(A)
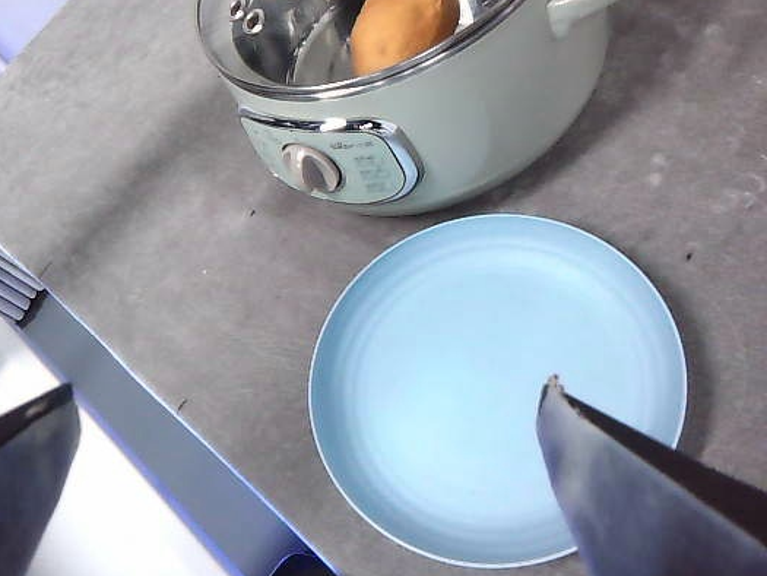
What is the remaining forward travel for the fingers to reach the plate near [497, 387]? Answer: 207 millimeters
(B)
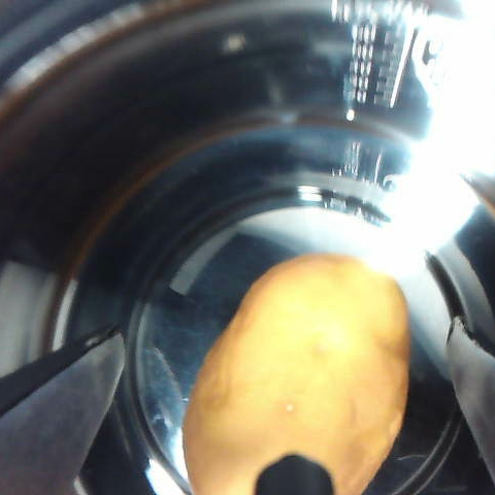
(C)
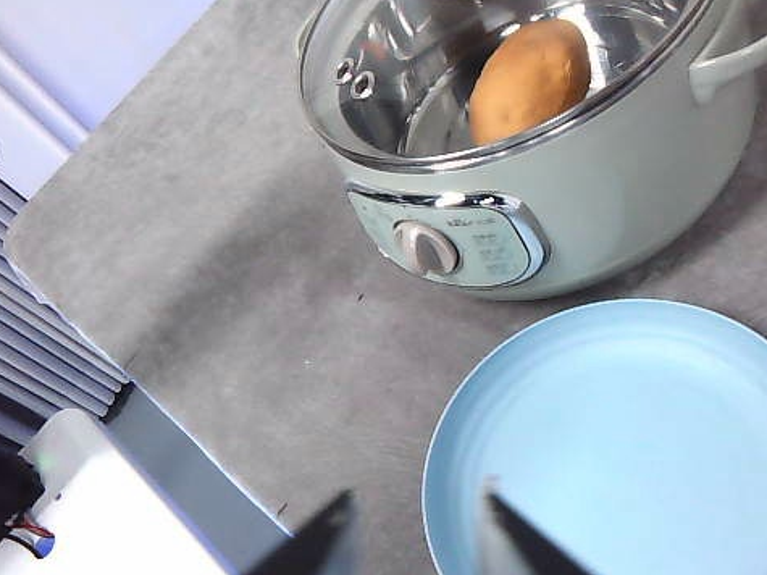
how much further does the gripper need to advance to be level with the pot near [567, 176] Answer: 242 millimeters
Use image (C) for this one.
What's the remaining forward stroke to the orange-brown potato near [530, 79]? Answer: 317 millimeters
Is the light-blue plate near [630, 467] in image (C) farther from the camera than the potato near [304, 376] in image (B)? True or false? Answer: True
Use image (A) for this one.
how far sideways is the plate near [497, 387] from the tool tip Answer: Right: 105 millimeters
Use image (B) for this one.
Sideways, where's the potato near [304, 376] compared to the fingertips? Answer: Right: 5 millimeters
